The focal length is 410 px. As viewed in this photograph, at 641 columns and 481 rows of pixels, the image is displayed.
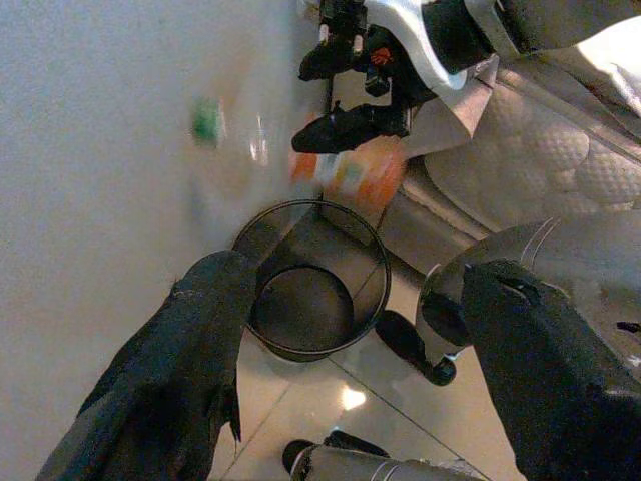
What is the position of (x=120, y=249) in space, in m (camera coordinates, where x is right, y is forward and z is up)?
(-0.204, 0.407, -0.004)

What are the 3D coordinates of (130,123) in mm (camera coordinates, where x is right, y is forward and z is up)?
(-154, 321, 96)

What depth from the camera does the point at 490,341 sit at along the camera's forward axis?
0.296 ft

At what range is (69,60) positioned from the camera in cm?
25.0

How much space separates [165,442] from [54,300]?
37.5 centimetres

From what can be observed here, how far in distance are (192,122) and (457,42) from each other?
0.839ft

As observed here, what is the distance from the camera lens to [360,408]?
0.777 metres

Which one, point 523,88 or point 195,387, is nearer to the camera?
point 195,387

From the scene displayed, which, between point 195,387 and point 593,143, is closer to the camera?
point 195,387

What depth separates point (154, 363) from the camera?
6.1 cm

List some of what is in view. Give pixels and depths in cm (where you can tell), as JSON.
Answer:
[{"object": "bottle", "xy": [346, 173]}, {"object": "quilted mattress", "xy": [521, 170], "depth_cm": 51.4}]

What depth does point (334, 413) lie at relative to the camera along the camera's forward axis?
772 millimetres

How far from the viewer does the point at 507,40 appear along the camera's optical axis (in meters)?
0.206

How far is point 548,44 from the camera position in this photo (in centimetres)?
20.1

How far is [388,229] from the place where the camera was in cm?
83.9

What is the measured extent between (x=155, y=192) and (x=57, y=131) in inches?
5.21

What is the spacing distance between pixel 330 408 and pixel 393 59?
686mm

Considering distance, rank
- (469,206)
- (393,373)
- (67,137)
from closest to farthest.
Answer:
(67,137), (469,206), (393,373)
